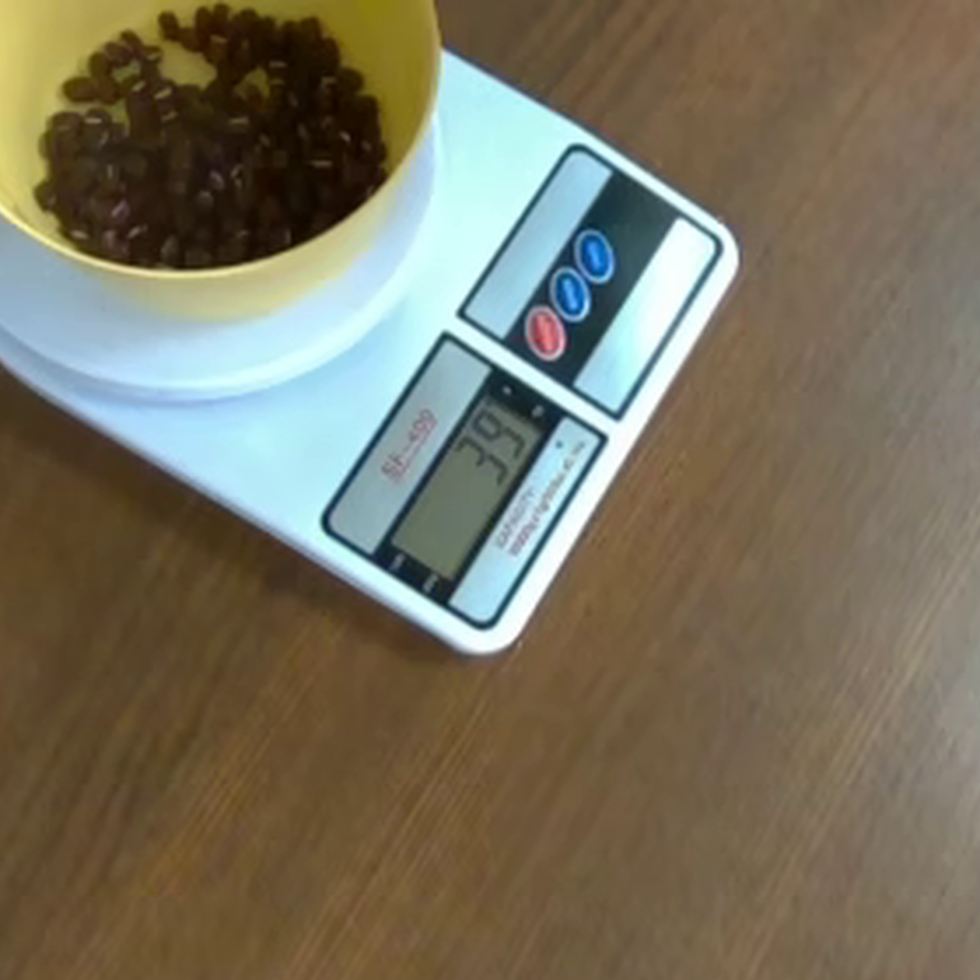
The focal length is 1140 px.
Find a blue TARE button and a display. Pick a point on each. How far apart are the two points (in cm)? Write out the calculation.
Blue TARE button: pixel (568, 292), depth ≈ 33.1 cm
Display: pixel (488, 456), depth ≈ 32.1 cm
Offset in the image plane ≈ 5.5 cm
Depth offset = 33.1 − 32.1 = 1.0 cm
Total distance = √(offset in the image plane² + depth offset²) = √(5.5² + 1.0²) = 5.6 cm
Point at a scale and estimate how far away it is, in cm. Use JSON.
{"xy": [404, 418], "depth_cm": 31.8}
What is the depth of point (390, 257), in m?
0.310
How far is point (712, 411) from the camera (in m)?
0.349
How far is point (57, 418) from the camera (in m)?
0.334
